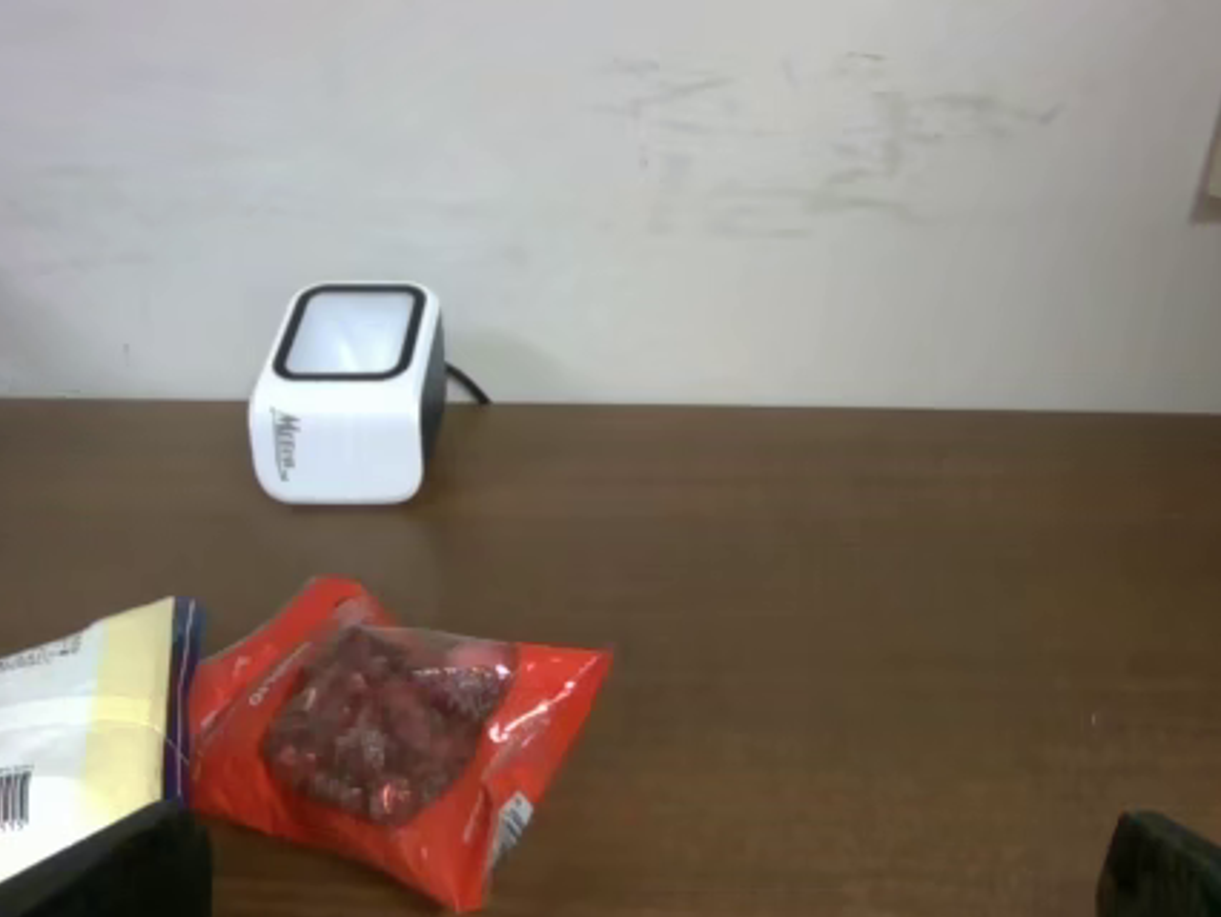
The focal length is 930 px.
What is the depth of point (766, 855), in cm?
30.1
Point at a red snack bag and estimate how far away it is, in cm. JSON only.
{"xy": [382, 732], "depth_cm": 29.3}
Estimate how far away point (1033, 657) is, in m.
0.394
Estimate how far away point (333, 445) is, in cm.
48.2
